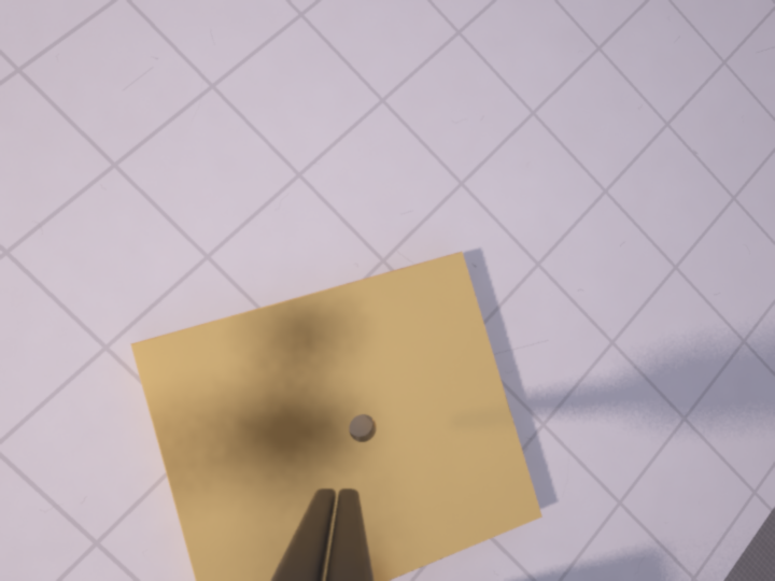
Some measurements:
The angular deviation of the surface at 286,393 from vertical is 90 degrees.
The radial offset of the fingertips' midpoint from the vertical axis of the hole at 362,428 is 15 mm.
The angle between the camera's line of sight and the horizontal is 79 degrees.
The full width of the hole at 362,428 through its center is 10 mm.
